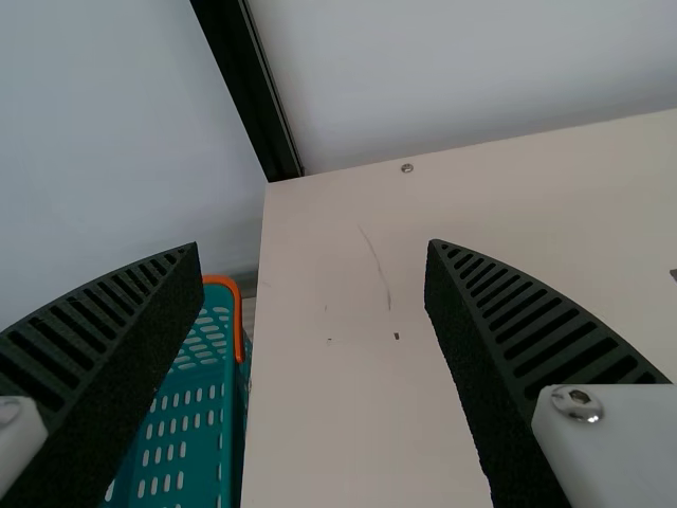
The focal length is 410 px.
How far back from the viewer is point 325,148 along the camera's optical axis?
532 millimetres

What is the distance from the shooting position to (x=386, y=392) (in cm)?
32.6

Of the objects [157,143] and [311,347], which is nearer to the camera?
[311,347]

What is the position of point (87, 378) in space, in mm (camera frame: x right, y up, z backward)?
(-48, -25, -78)

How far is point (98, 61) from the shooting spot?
0.421m

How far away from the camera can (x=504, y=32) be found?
0.433m

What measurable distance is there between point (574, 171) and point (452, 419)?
0.950ft

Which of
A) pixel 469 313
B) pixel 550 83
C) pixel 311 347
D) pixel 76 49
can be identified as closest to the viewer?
pixel 469 313

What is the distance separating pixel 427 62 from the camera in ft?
1.485

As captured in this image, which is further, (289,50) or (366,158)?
(366,158)

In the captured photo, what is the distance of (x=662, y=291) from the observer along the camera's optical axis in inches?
13.13

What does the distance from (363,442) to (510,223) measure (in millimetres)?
245

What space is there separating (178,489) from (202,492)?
3.5 cm

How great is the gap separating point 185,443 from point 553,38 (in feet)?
2.208

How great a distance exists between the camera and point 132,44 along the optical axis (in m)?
0.411

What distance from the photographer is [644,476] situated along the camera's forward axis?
0.186 ft

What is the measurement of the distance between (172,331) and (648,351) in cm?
34.5

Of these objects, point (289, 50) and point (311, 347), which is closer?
point (311, 347)

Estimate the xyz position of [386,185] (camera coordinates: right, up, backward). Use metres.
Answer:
(0.054, 0.069, -0.465)

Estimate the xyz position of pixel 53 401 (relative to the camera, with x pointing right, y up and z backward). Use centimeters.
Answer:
(-5.2, -2.8, -7.4)

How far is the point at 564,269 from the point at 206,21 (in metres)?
0.383

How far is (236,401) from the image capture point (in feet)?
1.219

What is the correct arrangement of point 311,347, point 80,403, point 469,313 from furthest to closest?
point 311,347 → point 469,313 → point 80,403
